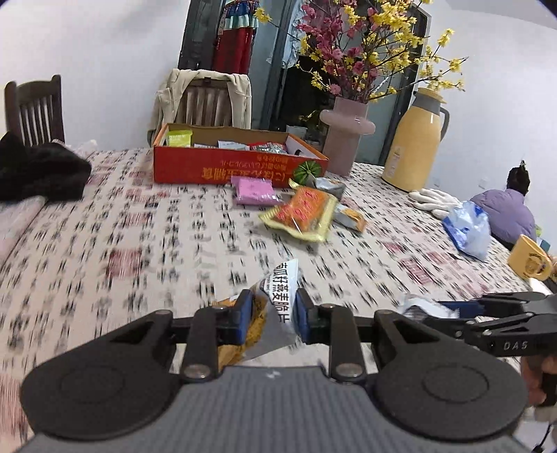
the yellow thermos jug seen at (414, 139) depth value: 61.5 cm
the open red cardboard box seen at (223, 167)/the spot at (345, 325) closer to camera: the spot at (345, 325)
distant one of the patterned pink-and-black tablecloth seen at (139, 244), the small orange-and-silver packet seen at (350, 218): the small orange-and-silver packet
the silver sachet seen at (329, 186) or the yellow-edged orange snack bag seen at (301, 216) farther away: the silver sachet
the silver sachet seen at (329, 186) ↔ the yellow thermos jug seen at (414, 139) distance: 36.9 cm
